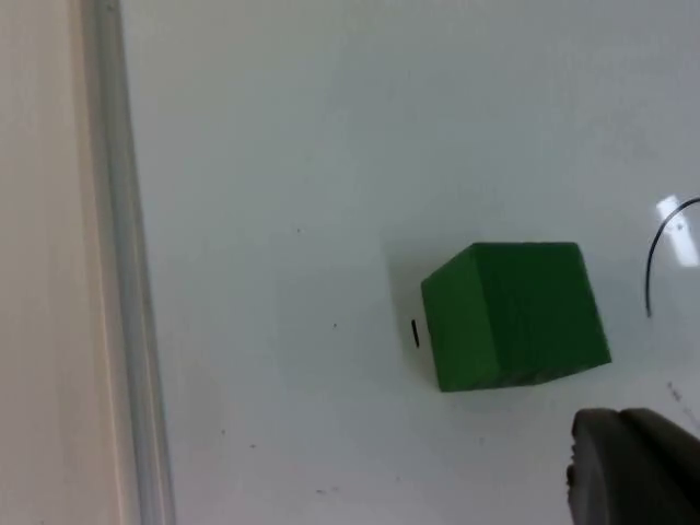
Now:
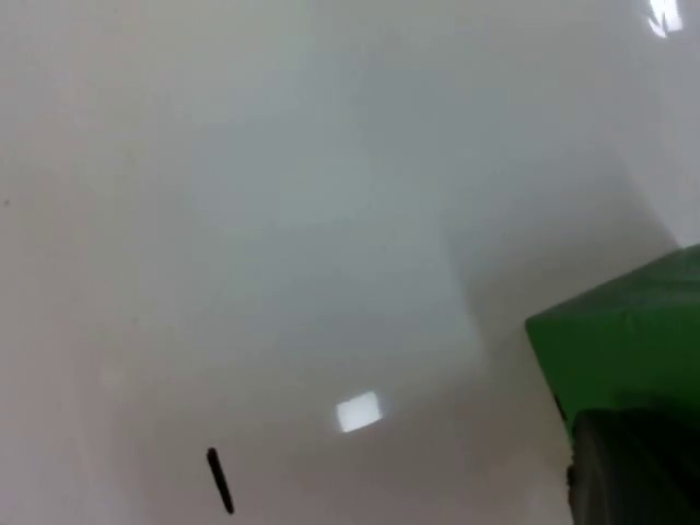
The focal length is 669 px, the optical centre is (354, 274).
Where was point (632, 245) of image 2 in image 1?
[607, 294]
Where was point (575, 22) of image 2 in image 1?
[587, 190]
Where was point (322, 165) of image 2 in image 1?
[465, 226]
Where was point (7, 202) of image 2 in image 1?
[343, 212]
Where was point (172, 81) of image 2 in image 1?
[409, 180]
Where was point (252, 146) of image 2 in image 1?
[437, 211]
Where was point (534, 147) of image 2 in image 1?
[562, 239]
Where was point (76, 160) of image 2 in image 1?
[370, 202]
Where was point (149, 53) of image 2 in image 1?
[402, 168]
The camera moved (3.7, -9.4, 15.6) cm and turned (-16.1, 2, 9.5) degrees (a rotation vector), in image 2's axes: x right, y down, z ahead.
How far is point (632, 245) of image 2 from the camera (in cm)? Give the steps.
Match in image 1: (607, 294)
Lens distortion: small
Corrected for the turn = (607, 294) rotated by (16.1, -2, -9.5) degrees = (574, 62)
Parallax in y = 62 - 245 = -183 px
Pixels from centre = 62 - 274 = -212 px
Depth = (focal length * move down - pixels from centre * move ahead) / parallax = (669 * (-9.4) - (-212) * 15.6) / (-183) = (-6288.6 - (-3307.2)) / (-183) = -2981.4 / (-183) = 16.3 cm
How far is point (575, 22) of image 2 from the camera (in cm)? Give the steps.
Match in image 1: (587, 190)
Lens distortion: small
Corrected for the turn = (587, 190) rotated by (16.1, -2, -9.5) degrees = (546, -50)
Parallax in y = -50 - 22 = -72 px
Pixels from centre = -50 - 274 = -324 px
Depth = (focal length * move down - pixels from centre * move ahead) / parallax = (669 * (-9.4) - (-324) * 15.6) / (-72) = (-6288.6 - (-5054.4)) / (-72) = -1234.2 / (-72) = 17.1 cm
